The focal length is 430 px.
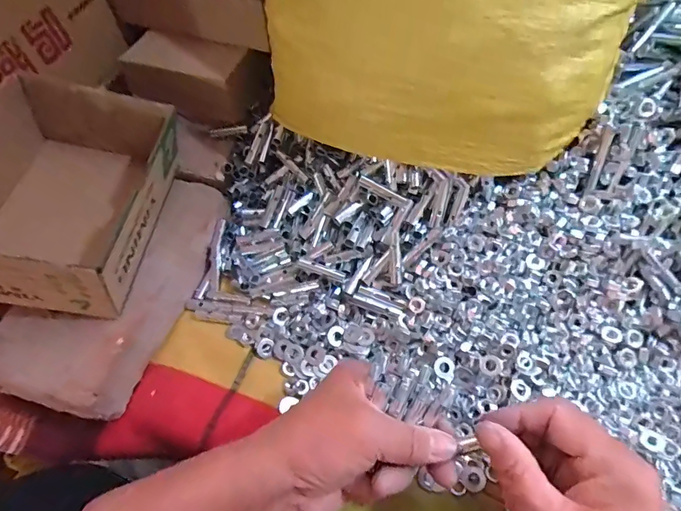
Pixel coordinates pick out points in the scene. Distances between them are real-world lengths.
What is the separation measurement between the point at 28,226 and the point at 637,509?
520 mm

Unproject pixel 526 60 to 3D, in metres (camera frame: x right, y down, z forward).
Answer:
(0.122, -0.128, 0.286)

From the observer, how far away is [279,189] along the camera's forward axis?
42.4cm

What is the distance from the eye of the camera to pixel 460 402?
0.342 meters

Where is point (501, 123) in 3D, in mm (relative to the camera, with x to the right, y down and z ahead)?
(116, -95, 314)

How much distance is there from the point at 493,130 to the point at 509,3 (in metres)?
0.081

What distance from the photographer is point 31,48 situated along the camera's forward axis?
0.390 meters

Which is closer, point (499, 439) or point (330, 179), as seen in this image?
point (499, 439)

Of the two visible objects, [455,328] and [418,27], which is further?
[455,328]

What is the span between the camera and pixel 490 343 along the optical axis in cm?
33.9

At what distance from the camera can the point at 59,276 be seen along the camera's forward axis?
11.54 inches

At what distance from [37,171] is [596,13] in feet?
1.551

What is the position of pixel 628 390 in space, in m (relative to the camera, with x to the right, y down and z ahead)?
(0.206, 0.097, 0.312)

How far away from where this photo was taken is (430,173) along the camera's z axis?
1.187 feet

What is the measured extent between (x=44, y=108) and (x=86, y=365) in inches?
9.90

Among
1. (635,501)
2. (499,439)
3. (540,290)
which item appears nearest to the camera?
(635,501)

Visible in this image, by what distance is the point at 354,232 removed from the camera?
377 mm

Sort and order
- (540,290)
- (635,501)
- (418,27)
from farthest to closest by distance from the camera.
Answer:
(540,290) → (418,27) → (635,501)

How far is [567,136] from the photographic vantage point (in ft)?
1.110

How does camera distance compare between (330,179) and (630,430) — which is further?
(330,179)

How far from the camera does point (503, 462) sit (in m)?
0.238

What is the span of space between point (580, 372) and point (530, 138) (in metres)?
0.177

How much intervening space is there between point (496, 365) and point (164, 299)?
0.273 m
